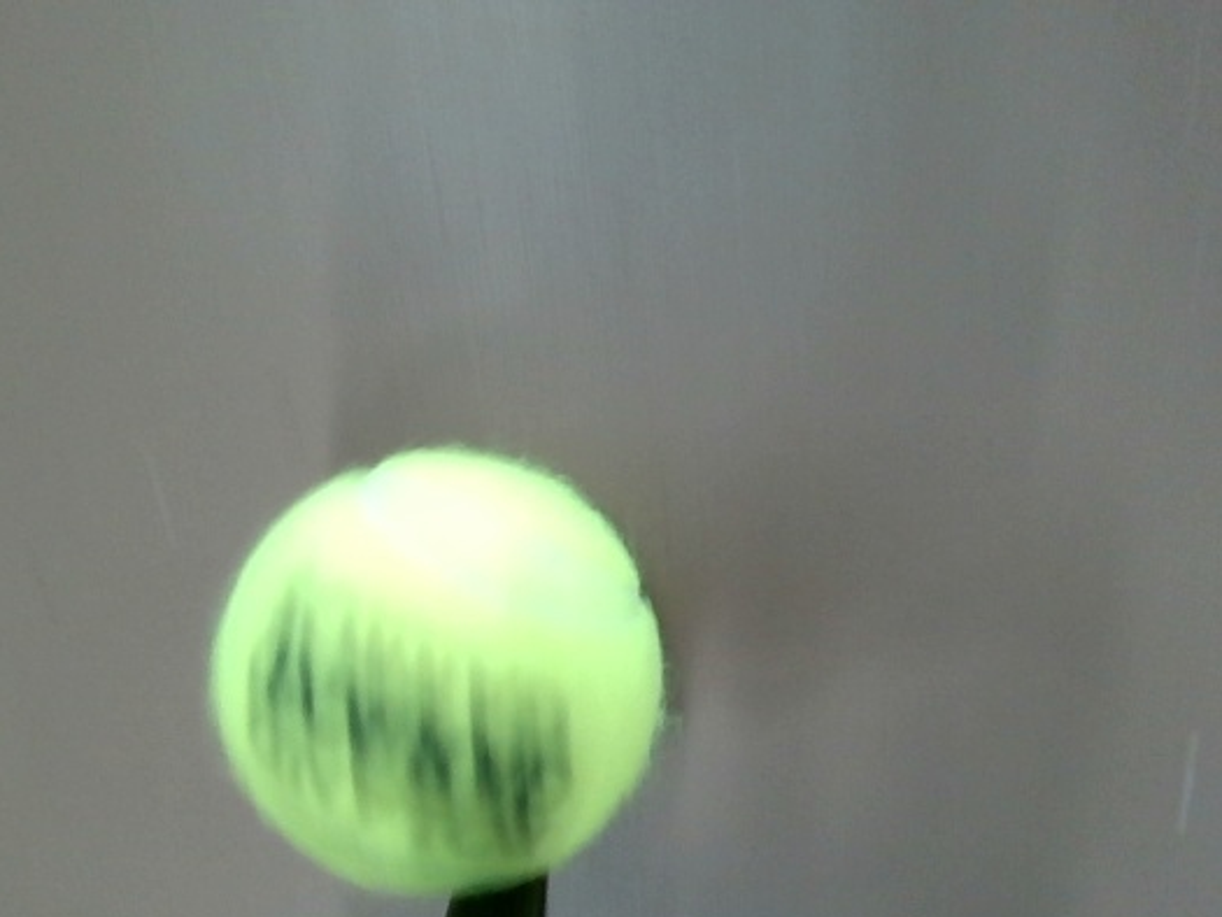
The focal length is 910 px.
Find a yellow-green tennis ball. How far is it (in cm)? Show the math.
Pixel: (438, 652)
Endpoints: (227, 747), (645, 603)
Size in the image = sqrt((645 - 227)^2 + (747 - 603)^2) = 442 px
Actual size ≈ 7.5 cm
Depth = focal length * actual size / size in the image = 910 * 7.5 / 442 = 15.4 cm
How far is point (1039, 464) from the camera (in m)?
0.160
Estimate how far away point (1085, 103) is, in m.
0.150
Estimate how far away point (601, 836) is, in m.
0.180
